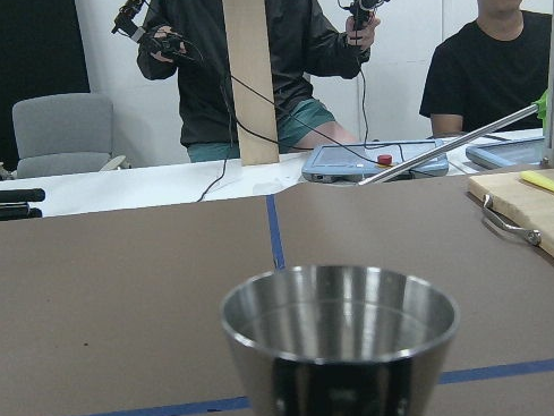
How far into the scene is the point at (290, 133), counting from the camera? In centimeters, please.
158.7 centimeters

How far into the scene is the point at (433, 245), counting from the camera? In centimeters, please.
48.9 centimeters

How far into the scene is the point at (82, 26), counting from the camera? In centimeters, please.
232.5 centimeters

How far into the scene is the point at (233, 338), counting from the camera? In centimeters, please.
20.5 centimeters

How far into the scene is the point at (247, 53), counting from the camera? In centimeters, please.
121.2 centimeters

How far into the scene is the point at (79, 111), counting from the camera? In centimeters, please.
220.6 centimeters

